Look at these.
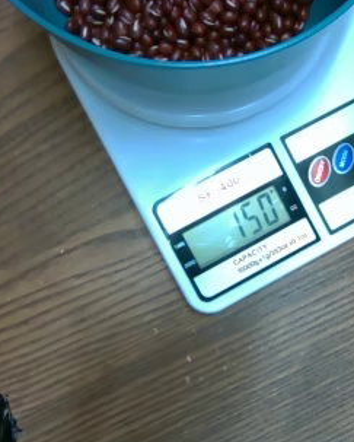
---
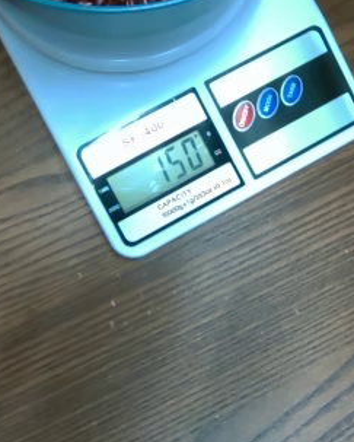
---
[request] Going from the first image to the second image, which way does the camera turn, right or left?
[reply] right
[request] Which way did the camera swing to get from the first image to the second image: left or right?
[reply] right
